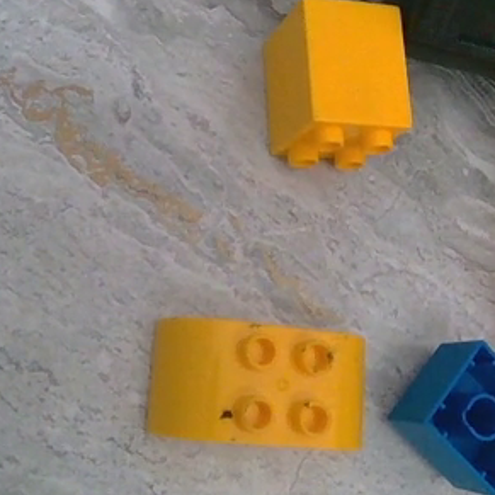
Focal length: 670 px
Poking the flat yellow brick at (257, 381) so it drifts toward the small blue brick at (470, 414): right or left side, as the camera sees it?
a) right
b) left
b)
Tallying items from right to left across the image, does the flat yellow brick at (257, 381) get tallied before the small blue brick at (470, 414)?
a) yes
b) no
b)
